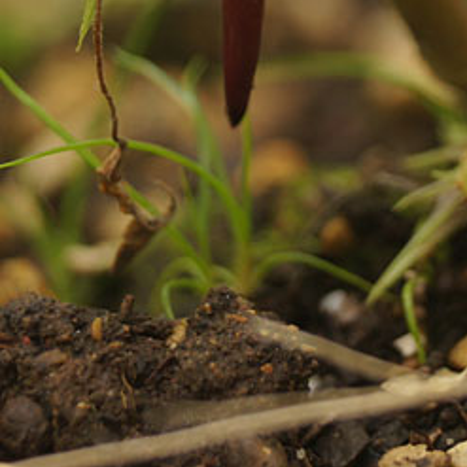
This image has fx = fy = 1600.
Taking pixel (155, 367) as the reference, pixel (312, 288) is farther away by 31 millimeters.
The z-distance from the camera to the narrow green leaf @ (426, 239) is 139 millimeters.
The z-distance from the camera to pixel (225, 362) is 122 millimeters.
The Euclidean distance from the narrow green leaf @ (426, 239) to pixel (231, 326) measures 22 millimeters.
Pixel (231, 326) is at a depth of 125 millimeters.
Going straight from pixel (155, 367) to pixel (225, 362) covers 5 millimeters.
